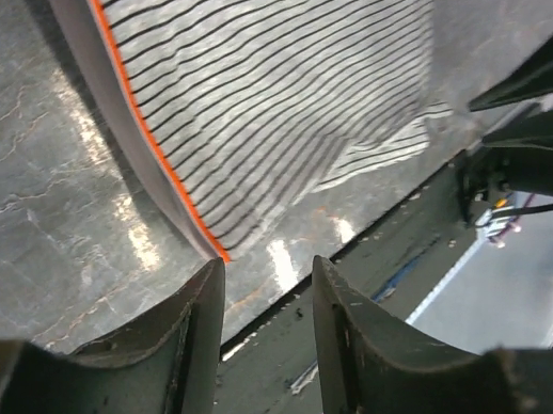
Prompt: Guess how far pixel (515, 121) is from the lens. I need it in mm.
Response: ~474 mm.

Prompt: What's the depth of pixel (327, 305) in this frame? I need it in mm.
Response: ~104 mm.

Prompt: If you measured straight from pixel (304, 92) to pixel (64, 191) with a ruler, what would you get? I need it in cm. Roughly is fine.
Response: ~15 cm.

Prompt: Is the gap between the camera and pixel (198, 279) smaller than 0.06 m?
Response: No.

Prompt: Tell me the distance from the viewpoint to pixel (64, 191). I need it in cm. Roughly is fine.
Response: ~17 cm.

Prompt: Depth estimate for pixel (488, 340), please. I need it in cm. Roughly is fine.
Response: ~57 cm.

